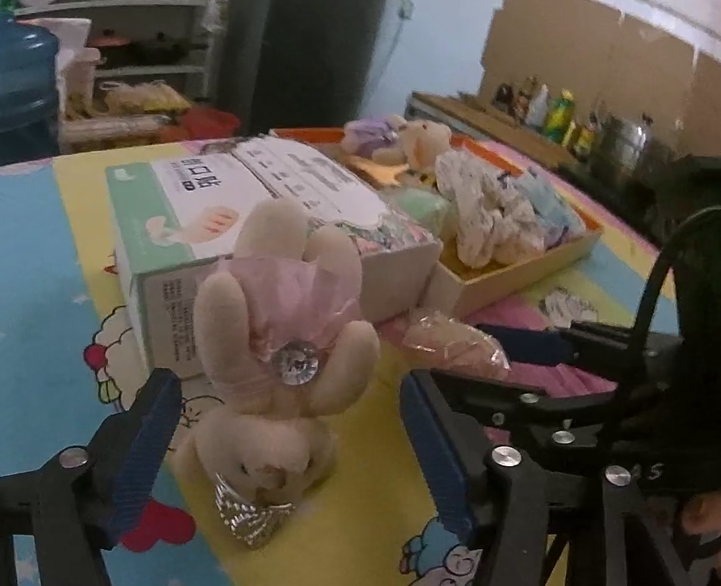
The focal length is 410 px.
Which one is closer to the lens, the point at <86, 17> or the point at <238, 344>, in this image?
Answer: the point at <238, 344>
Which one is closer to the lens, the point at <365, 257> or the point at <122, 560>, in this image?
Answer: the point at <122, 560>
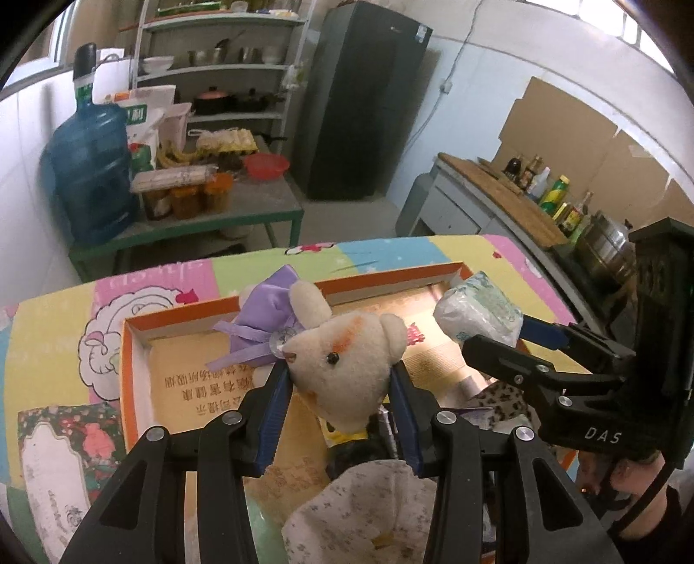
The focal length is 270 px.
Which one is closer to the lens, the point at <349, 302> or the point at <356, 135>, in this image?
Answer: the point at <349, 302>
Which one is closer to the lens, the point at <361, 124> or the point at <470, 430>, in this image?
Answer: the point at <470, 430>
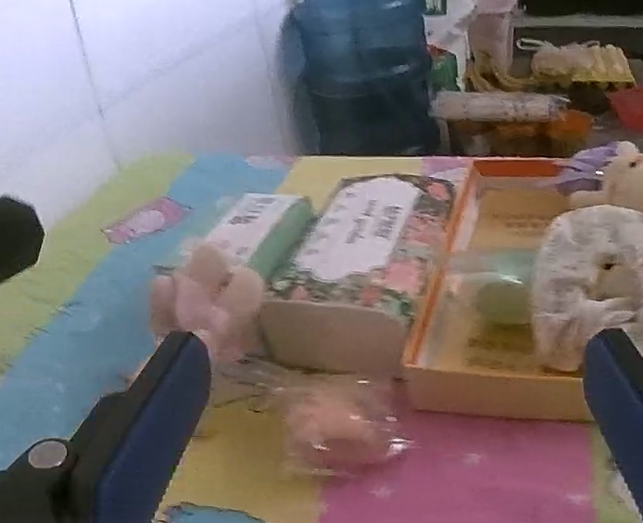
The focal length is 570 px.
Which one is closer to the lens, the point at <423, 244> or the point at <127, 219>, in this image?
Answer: the point at <423, 244>
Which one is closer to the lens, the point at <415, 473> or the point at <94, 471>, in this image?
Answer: the point at <94, 471>
